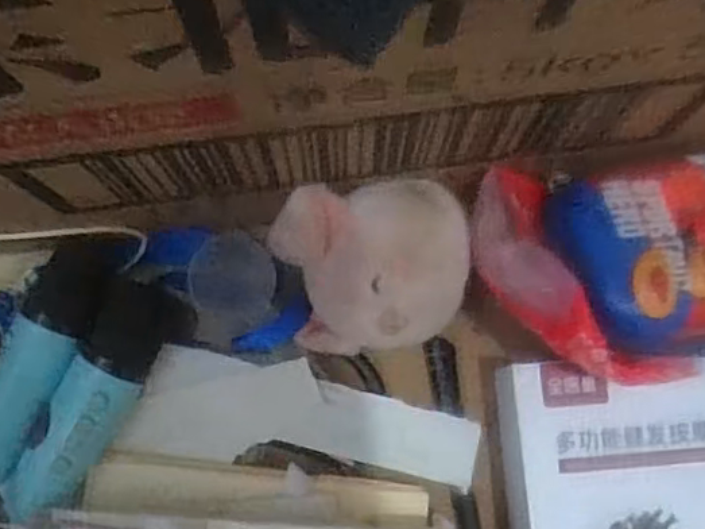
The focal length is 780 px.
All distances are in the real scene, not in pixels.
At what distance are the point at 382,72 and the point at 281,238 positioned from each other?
0.420ft

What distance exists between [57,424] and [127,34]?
0.245m

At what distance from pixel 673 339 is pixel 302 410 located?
189 millimetres

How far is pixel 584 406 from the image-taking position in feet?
1.271

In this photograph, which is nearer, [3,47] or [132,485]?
[3,47]

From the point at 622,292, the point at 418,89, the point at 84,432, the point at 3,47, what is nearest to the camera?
the point at 3,47

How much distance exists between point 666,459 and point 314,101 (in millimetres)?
254

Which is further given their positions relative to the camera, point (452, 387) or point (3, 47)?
point (452, 387)

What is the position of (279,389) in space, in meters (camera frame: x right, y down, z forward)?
(-0.039, 0.067, 0.419)

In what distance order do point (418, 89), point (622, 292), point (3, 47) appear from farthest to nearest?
point (622, 292)
point (418, 89)
point (3, 47)

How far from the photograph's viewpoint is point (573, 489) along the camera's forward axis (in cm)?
37.9

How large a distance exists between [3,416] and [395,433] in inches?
7.85

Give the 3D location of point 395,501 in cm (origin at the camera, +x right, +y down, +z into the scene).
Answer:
(2.3, 12.5, 41.3)

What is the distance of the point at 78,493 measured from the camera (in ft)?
1.341

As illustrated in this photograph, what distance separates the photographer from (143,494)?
0.411 metres

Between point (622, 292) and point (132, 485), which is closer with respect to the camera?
point (622, 292)

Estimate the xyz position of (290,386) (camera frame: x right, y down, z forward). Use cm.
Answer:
(-3.3, 6.5, 41.8)

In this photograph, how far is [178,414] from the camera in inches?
16.41

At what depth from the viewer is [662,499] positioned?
15.01 inches

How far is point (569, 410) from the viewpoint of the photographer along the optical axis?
15.23 inches

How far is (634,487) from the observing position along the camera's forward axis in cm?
38.2

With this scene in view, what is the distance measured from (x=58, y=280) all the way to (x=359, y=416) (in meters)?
0.171

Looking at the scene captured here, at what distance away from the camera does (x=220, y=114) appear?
273 millimetres
